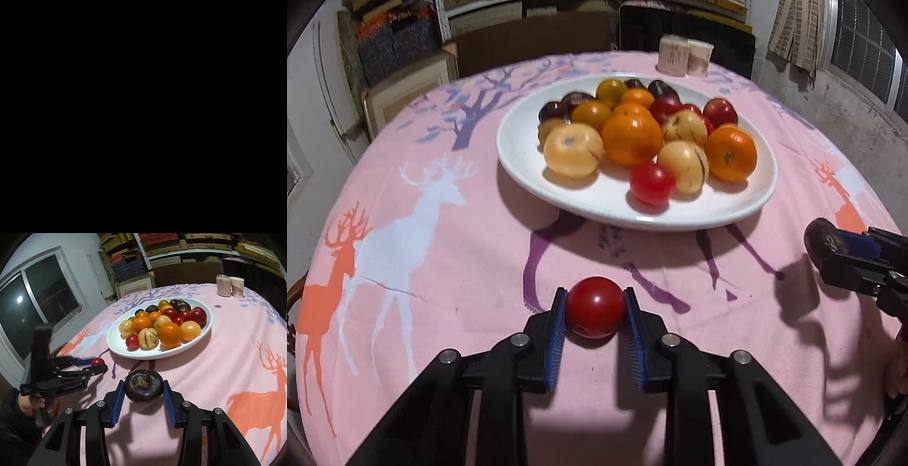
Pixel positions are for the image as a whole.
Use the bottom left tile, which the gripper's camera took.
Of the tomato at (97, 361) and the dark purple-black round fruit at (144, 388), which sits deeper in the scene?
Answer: the tomato
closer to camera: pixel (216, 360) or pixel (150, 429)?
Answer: pixel (150, 429)
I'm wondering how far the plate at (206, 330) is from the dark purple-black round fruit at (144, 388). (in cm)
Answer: 13.8 cm
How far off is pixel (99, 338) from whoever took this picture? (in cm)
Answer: 33.4 cm
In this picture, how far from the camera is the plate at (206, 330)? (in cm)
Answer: 15.9 cm
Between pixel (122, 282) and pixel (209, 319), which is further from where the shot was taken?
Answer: pixel (122, 282)
